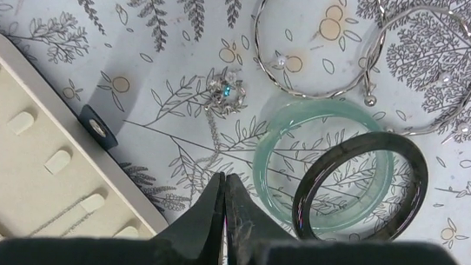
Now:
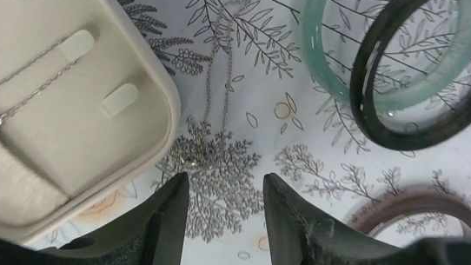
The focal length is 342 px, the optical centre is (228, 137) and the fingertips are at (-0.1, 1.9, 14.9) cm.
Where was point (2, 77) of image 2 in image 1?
[42, 223]
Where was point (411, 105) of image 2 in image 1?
[351, 222]
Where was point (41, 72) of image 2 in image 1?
[66, 221]
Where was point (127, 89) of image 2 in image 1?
[130, 229]
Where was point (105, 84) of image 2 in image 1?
[115, 225]
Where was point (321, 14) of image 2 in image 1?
[269, 163]
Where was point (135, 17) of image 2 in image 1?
[133, 175]
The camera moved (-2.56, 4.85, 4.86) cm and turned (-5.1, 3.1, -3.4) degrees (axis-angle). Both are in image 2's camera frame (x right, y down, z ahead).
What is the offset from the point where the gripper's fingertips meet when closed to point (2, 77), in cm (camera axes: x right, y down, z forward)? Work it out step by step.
In image 1: (42, 223)
Lens distortion: small
Without the rotation = (42, 223) rotated by (5.1, -3.1, 3.4) degrees = (17, 182)
Disparity in y = 182 - 77 = 105 px
Pixels from centre = 182 - 137 = 45 px
Depth = (focal length * move down - pixels from centre * move ahead) / disparity = (342 * 4.85 - 45 * 4.86) / 105 = (1658.7 - 218.7) / 105 = 1440 / 105 = 13.7 cm
Right of the camera = (x - centre x) * depth / focal length = (2 - 228) * 13.7 / 342 = -9.1 cm
Down from the camera = (y - centre y) * depth / focal length = (77 - 137) * 13.7 / 342 = -2.4 cm
Offset = (right, down, depth) - fingertips = (-9.1, -2.4, 13.7) - (-0.1, 1.9, 14.9) = (-9.0, -4.3, -1.2) cm
Between the fingers? no
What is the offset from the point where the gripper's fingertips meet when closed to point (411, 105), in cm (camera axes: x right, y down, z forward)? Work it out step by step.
In image 1: (351, 222)
Lens distortion: small
Without the rotation = (351, 222) rotated by (5.1, -3.1, 3.4) degrees = (324, 195)
Disparity in y = 195 - 105 = 90 px
Pixels from centre = 195 - 137 = 58 px
Depth = (focal length * move down - pixels from centre * move ahead) / disparity = (342 * 4.85 - 58 * 4.86) / 90 = (1658.7 - 281.88) / 90 = 1376.82 / 90 = 15.3 cm
Right of the camera = (x - centre x) * depth / focal length = (411 - 228) * 15.3 / 342 = 8.2 cm
Down from the camera = (y - centre y) * depth / focal length = (105 - 137) * 15.3 / 342 = -1.4 cm
Offset = (right, down, depth) - fingertips = (8.2, -1.4, 15.3) - (-0.1, 1.9, 14.9) = (8.3, -3.3, 0.4) cm
Between the fingers? no
